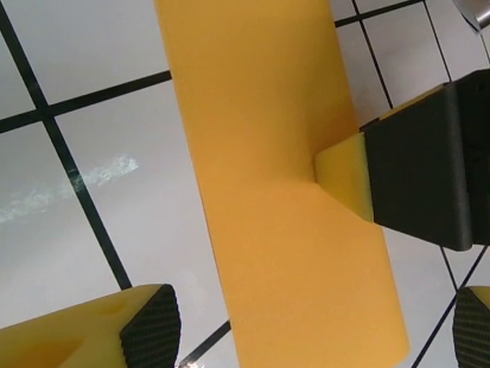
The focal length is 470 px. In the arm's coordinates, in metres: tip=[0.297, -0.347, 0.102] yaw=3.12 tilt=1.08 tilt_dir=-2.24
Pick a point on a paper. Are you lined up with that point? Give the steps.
Paper: at (249, 32)
Going straight down, the gripper lands at: (104, 299)
Error right in the picture: about 0.044 m
Error up in the picture: about 0.113 m
Picture right, in the arm's axes = (cos(yaw), sin(yaw)) = (cos(3.12), sin(3.12)) = (-1.000, 0.022)
Picture up, in the arm's axes = (-sin(yaw), cos(yaw)) = (-0.022, -1.000)
Move = error right * picture right + error up * picture up = 0.044 * (-1.000, 0.022) + 0.113 * (-0.022, -1.000) = (-0.046, -0.112) m
Target = tip + move = (0.297, -0.347) + (-0.046, -0.112) = (0.251, -0.459) m
Length of the move = sqrt((-0.046)^2 + (-0.112)^2) = 0.121 m
Lined up (within 0.02 m)? 0.121 >= 0.02, so no
